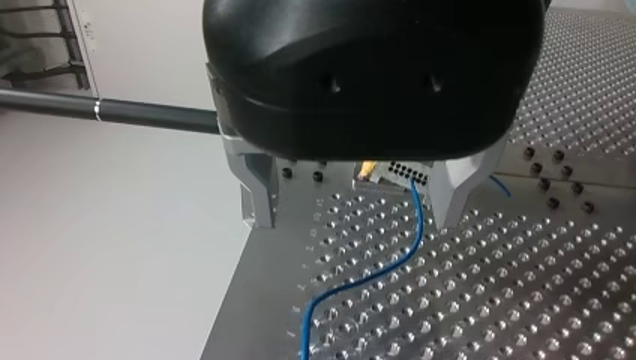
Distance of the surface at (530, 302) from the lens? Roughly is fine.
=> 0.32 m
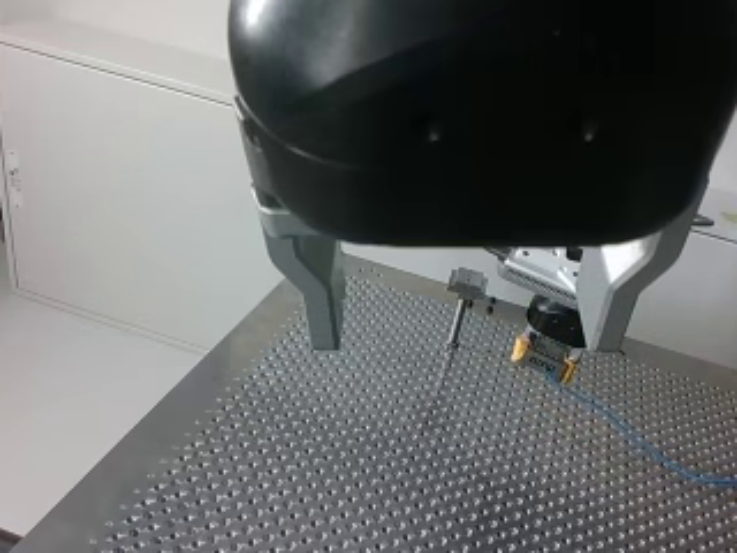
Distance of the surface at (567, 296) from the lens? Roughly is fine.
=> 0.59 m
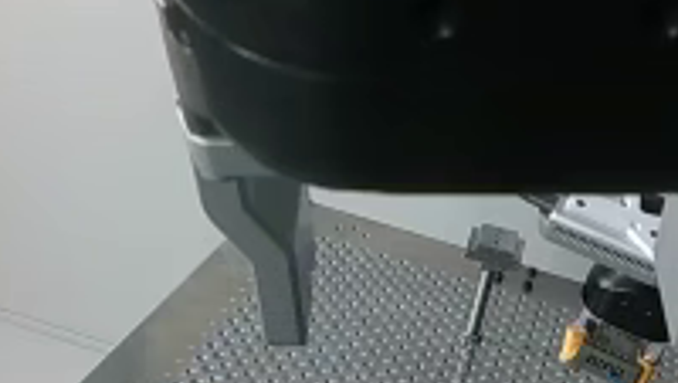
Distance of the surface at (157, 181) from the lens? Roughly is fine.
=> 1.69 m
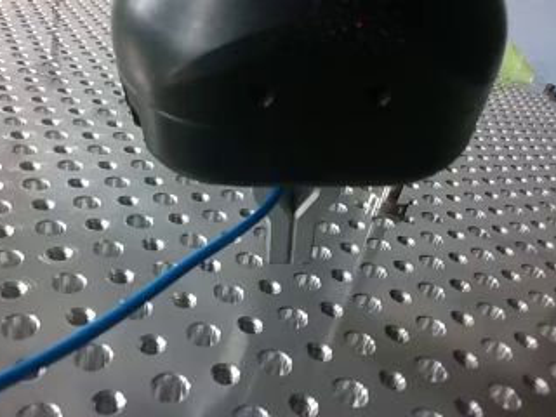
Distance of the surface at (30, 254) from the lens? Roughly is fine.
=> 0.15 m
